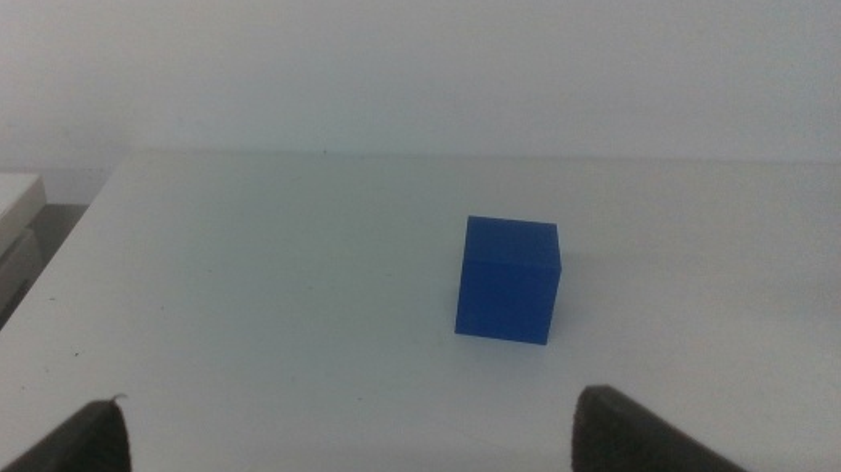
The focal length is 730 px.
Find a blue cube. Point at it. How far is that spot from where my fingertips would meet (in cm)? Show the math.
Where the fingertips would meet: pixel (351, 449), depth ≈ 11.9 cm
Blue cube: pixel (511, 252), depth ≈ 38.8 cm
Ahead = object depth - fingertip depth = 38.8 - 11.9 = 26.9 cm
Right of the fingertips ≈ 9.4 cm
Down from the fingertips ≈ -3.5 cm
Total distance = sqrt(ahead^2 + right^2 + down^2) = sqrt(26.9^2 + 9.4^2 + (-3.5)^2) = 28.7 cm
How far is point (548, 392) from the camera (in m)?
0.370
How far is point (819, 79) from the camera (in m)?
0.567
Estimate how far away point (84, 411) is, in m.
0.112
